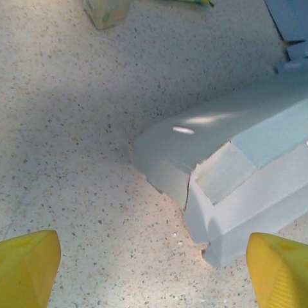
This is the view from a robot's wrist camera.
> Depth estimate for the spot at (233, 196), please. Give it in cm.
30.8cm
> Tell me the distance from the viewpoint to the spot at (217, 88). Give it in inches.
13.6in
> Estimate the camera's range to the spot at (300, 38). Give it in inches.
15.8in
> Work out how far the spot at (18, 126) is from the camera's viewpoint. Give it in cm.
25.3cm
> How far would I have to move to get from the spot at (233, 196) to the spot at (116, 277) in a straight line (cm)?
16.4cm
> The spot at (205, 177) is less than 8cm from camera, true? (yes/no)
No
